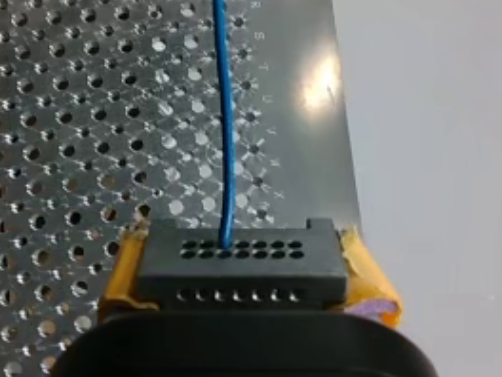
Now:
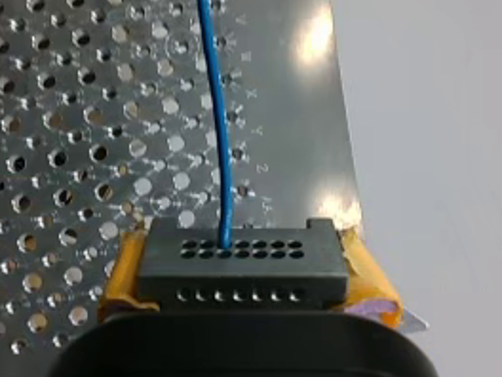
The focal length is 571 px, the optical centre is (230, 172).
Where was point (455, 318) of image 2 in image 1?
out of view
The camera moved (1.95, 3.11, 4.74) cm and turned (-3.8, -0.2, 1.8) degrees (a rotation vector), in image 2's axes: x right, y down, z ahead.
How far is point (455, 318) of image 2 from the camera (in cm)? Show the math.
In image 1: out of view, so can't triangulate
Estimated depth: about 32.7 cm
